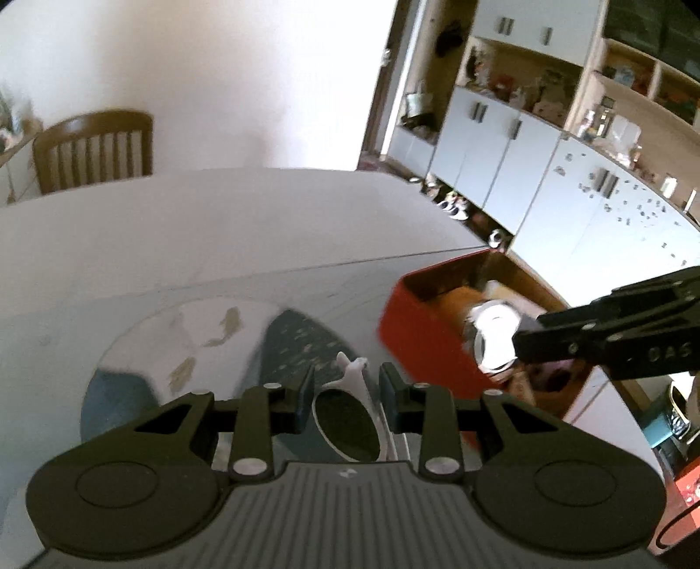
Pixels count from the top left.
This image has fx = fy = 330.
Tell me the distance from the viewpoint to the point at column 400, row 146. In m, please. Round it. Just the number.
2.82
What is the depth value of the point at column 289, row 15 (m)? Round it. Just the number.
0.80
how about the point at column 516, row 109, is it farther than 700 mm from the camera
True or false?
True.
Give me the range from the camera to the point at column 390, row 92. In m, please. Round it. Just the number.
2.64
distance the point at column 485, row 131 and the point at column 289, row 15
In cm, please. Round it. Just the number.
166
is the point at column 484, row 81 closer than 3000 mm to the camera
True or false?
True.
